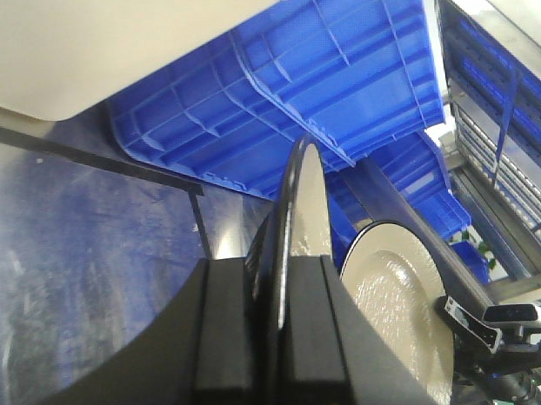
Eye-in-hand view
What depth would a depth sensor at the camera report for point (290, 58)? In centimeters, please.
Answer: 38.5
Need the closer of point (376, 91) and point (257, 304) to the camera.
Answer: point (257, 304)
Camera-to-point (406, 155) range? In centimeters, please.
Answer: 90.2
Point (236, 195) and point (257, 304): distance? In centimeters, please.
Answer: 56.8
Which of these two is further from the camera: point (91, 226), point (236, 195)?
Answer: point (236, 195)
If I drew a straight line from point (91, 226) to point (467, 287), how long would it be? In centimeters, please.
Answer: 56.1
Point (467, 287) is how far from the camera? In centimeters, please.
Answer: 67.8
